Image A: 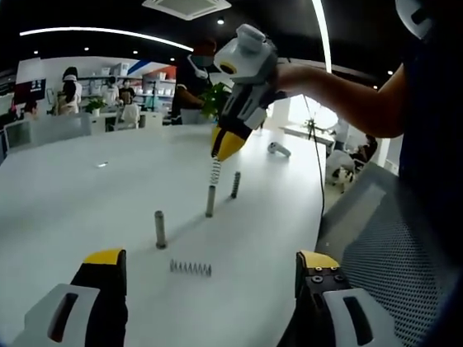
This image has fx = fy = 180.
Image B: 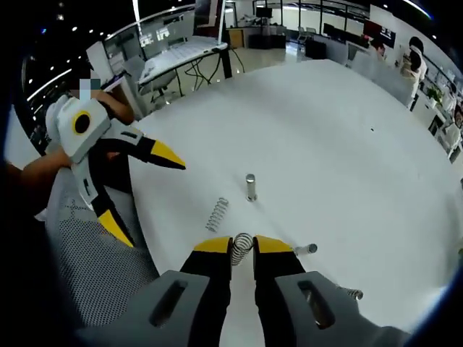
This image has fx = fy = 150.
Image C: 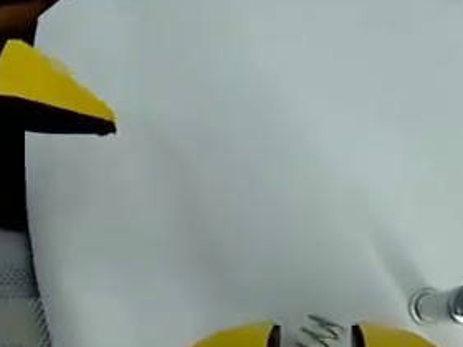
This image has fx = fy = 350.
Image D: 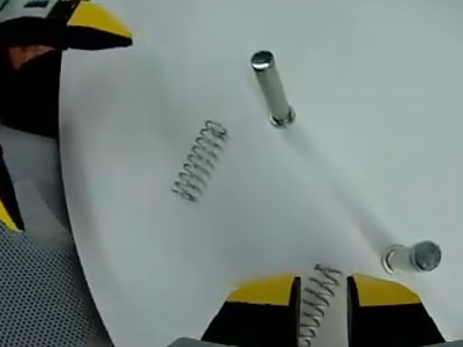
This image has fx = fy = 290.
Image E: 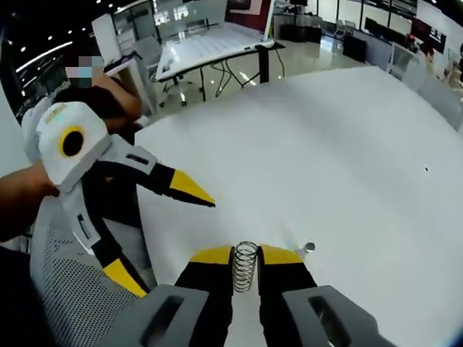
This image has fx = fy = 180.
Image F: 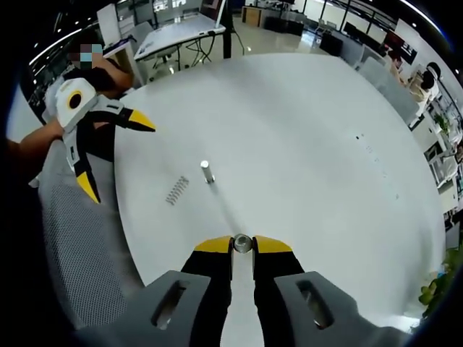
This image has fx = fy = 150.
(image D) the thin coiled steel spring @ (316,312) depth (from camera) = 134 millimetres
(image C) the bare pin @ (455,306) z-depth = 72 millimetres
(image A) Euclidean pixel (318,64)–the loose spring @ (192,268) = 5401 millimetres
